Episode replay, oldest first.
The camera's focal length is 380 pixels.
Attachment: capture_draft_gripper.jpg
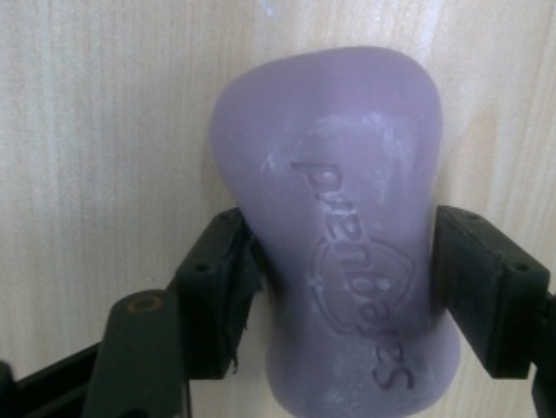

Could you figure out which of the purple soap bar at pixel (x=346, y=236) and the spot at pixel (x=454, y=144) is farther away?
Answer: The spot at pixel (x=454, y=144).
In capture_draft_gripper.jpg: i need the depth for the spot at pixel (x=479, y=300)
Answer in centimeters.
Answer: Somewhere near 7.0 centimetres.
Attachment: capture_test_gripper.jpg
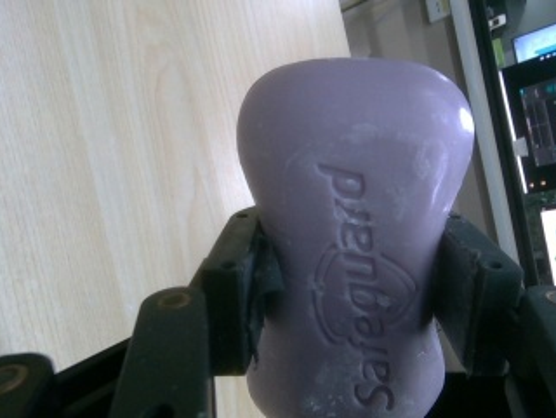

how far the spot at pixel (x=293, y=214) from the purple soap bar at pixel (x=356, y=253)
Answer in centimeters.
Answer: Estimated: 1.5 centimetres.
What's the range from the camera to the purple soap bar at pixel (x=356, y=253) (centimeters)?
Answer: 7.2 centimetres from the camera.
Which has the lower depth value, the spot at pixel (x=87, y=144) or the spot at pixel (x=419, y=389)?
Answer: The spot at pixel (x=419, y=389) is closest.
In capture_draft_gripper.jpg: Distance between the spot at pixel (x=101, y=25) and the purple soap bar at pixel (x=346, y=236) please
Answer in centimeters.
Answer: Estimated: 7.7 centimetres.
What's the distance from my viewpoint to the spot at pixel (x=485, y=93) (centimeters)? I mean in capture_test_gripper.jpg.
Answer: Somewhere near 120.8 centimetres.
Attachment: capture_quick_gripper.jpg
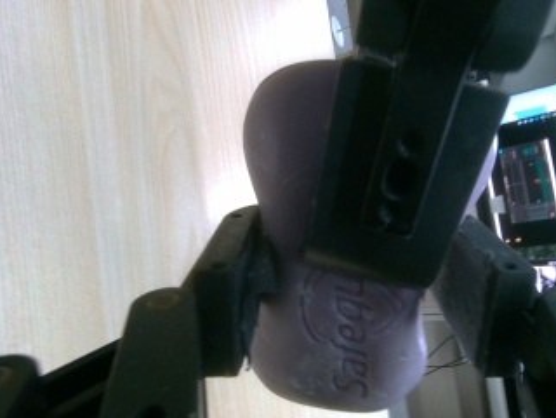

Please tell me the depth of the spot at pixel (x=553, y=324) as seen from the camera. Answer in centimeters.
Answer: 5.7 centimetres or so.
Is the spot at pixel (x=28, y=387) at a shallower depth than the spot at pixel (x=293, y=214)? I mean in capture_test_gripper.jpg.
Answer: Yes
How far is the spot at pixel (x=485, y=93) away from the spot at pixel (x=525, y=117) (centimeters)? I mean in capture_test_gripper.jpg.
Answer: I'd say 38.7 centimetres.
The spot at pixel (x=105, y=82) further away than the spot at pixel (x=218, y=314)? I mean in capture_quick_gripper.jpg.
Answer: Yes
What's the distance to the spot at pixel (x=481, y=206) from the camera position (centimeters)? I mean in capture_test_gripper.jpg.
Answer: The camera is 126.6 centimetres from the spot at pixel (x=481, y=206).
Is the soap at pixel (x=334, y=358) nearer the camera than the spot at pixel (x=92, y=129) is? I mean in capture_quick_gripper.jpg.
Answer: Yes
